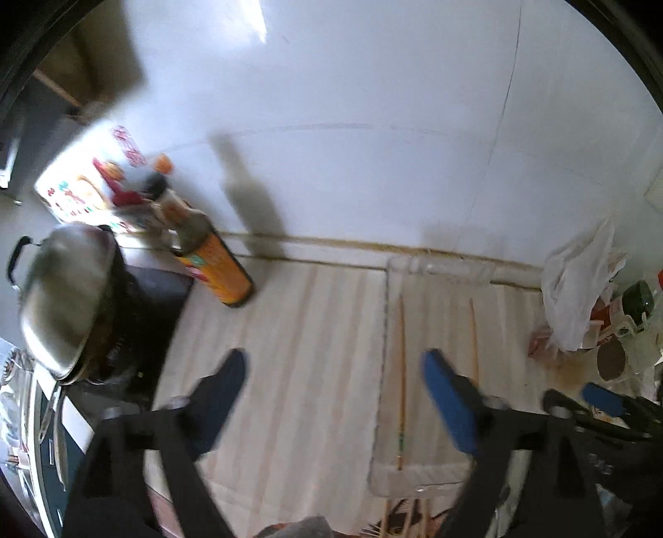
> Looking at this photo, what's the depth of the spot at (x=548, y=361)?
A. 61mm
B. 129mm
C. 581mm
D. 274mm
D
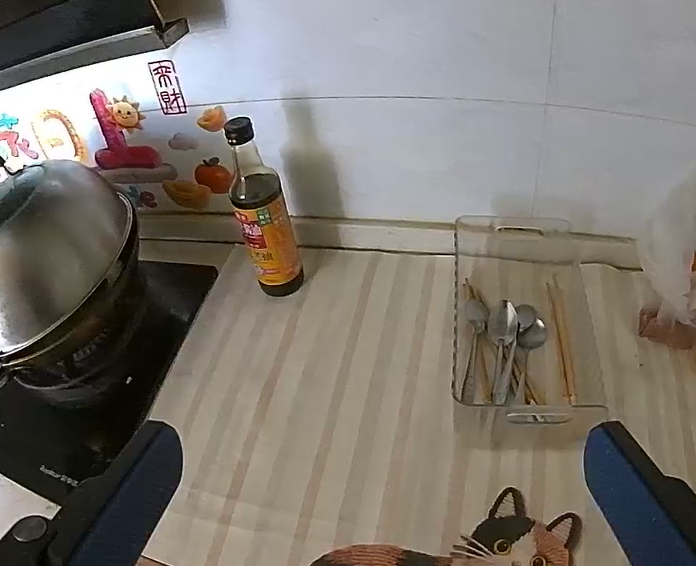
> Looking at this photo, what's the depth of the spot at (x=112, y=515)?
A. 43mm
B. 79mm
B
